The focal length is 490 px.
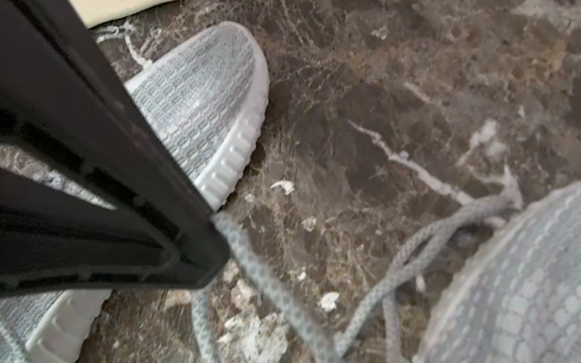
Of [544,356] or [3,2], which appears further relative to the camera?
[544,356]

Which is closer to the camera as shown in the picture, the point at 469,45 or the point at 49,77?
the point at 49,77

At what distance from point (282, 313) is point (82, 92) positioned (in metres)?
0.151

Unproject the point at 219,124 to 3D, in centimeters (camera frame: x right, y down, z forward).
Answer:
(-3.6, -2.7, 24.3)

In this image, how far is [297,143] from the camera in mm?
263

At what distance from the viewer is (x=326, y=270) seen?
229mm

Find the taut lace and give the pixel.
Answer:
(280, 305)

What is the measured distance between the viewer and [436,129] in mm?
242

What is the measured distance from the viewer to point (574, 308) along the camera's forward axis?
0.518ft

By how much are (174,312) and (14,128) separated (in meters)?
0.174

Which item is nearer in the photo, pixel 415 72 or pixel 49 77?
pixel 49 77

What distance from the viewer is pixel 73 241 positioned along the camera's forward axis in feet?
0.364

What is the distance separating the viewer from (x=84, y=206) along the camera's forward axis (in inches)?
4.57

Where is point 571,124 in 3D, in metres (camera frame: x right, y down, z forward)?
(0.130, -0.025, 0.222)

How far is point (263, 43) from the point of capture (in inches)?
11.88

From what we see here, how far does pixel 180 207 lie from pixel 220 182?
0.136 metres

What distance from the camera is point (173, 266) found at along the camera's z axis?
121 millimetres

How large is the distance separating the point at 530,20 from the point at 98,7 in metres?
0.286
